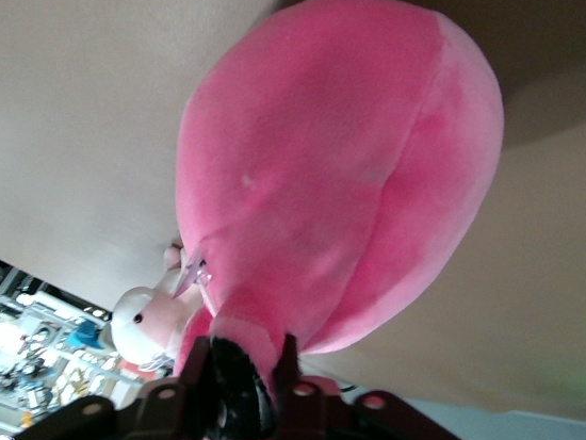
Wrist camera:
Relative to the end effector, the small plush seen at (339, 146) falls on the right.
